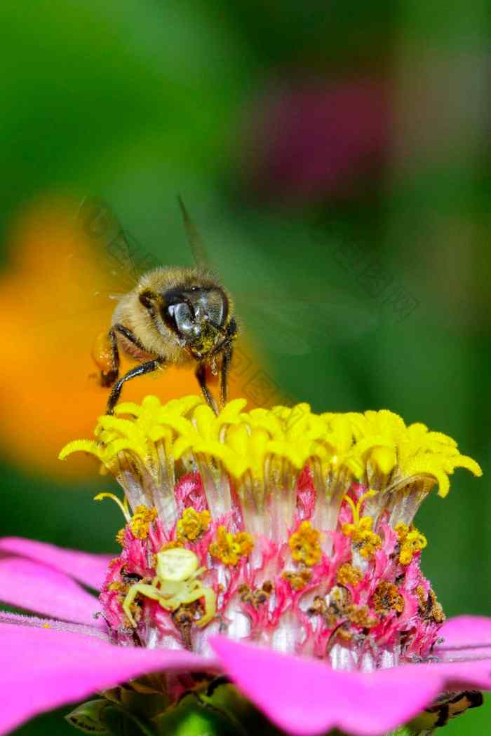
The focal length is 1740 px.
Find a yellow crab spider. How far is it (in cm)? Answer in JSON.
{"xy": [175, 585], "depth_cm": 8.8}
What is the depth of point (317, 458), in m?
0.092
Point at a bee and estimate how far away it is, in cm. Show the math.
Pixel: (169, 322)
Edge pixels: (178, 199), (214, 412)
Size in pixels = √((214 − 178)² + (412 − 199)²) = 216 px
True size ≈ 1.3 cm
Distance = focal length × true size / size in pixels = 1740 × 1.3 / 216 = 10.5 cm
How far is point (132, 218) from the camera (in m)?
0.155
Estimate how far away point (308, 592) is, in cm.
8.8
